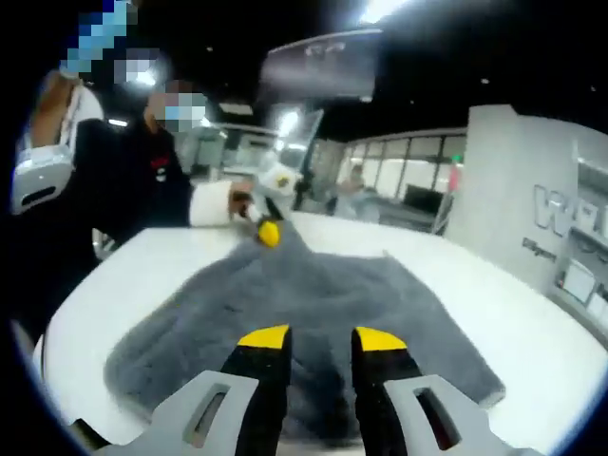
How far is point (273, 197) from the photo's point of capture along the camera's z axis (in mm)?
391

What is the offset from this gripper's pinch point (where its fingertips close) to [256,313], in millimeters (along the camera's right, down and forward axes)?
(-69, 18, 49)

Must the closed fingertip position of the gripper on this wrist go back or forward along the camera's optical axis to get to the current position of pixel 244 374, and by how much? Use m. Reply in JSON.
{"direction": "back", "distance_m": 0.067}

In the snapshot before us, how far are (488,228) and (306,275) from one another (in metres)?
2.623

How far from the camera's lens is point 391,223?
231.4cm

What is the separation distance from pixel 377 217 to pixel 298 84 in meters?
1.843

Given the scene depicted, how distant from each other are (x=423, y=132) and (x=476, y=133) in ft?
6.153

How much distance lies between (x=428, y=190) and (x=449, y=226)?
143.6 centimetres

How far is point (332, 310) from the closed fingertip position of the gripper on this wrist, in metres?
0.077

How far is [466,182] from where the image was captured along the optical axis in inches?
81.19

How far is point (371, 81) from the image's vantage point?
48.3 centimetres

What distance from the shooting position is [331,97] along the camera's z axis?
574 millimetres

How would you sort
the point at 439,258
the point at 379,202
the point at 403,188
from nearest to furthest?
the point at 439,258
the point at 379,202
the point at 403,188

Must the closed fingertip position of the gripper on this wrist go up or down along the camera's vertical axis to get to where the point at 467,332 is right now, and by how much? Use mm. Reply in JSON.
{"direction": "down", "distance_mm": 83}

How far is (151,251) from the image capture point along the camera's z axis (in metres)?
0.247

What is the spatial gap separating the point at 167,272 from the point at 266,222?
18.0 centimetres

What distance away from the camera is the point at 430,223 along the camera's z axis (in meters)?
2.470

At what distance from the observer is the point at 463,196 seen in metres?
2.123

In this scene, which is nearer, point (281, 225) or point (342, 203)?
point (281, 225)

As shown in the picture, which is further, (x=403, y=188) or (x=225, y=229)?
(x=403, y=188)

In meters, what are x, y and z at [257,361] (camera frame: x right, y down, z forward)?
(-0.025, 0.053, 0.071)

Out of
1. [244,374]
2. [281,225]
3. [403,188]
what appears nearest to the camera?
[244,374]

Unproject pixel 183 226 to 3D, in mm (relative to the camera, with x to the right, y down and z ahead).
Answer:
(-285, -22, 365)

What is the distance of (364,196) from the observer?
8.039 ft

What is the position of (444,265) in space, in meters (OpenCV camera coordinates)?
(0.358, 0.081, 0.486)

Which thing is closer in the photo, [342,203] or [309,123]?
[309,123]

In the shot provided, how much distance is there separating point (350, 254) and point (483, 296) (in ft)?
1.094
